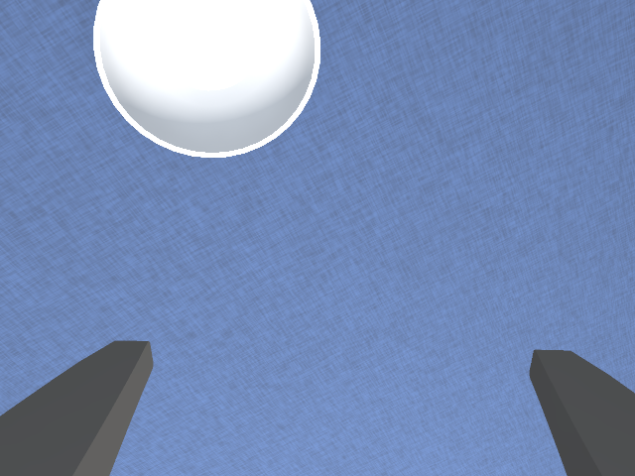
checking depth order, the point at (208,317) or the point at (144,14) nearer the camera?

The point at (144,14).

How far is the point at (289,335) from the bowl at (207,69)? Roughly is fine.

22 cm.

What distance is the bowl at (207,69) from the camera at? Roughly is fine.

34 cm.

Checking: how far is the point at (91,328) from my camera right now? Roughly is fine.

43 cm.

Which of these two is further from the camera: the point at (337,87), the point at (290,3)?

The point at (337,87).

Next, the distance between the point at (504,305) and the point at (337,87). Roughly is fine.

25 cm.

